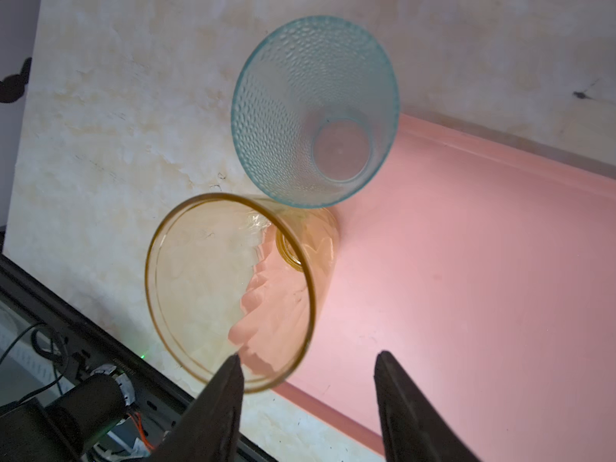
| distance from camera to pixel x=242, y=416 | 300 millimetres |
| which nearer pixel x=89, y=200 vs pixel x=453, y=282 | pixel x=453, y=282 |
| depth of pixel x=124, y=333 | 331 millimetres |
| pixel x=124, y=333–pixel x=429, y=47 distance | 436 millimetres |
